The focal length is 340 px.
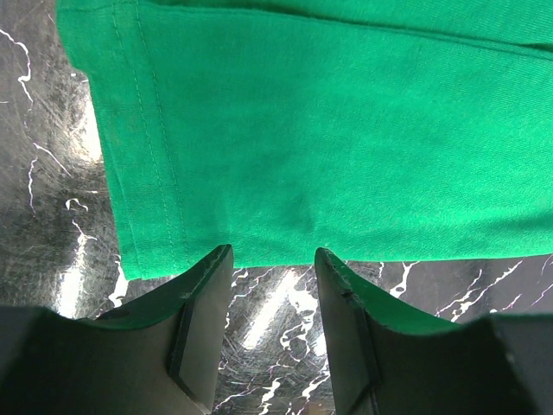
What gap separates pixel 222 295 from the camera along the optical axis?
4.98 inches

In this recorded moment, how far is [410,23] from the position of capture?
117 millimetres

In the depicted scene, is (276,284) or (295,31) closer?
(295,31)

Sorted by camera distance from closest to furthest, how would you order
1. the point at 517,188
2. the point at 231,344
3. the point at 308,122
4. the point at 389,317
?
1. the point at 389,317
2. the point at 308,122
3. the point at 517,188
4. the point at 231,344

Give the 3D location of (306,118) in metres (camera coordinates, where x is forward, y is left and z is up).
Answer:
(0.131, -0.011, 0.036)

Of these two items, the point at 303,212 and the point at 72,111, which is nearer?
the point at 72,111

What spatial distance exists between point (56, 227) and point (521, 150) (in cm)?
21.5

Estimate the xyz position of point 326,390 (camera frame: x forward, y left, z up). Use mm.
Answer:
(278, -40, -149)

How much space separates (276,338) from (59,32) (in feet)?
0.638

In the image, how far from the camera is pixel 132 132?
0.401 ft

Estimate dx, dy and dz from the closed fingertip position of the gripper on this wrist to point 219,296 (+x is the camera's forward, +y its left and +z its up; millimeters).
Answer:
(-30, 19, -11)

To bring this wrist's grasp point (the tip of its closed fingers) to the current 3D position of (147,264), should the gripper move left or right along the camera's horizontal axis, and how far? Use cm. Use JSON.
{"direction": "left", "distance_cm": 5.8}

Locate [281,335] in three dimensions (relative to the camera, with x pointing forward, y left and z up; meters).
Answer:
(0.220, -0.002, -0.081)

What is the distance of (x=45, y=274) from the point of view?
15.6 centimetres

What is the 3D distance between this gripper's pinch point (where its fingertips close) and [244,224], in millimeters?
20

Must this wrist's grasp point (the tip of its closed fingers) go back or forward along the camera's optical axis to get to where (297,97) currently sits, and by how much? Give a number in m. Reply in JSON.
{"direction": "back", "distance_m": 0.024}

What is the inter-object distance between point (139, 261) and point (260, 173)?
0.226 ft

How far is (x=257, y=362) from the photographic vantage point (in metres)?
0.234

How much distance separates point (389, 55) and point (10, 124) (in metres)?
0.136

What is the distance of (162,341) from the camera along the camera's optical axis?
0.061 m

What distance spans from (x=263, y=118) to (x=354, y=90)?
3.7cm

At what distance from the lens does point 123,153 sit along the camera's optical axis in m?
0.127

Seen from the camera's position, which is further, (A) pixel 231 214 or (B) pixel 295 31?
(A) pixel 231 214

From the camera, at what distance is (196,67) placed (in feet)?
0.374

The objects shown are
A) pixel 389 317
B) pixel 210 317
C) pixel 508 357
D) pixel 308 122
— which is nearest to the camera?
pixel 508 357

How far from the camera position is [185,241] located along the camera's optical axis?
0.154 meters

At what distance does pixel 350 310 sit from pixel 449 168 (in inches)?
4.21
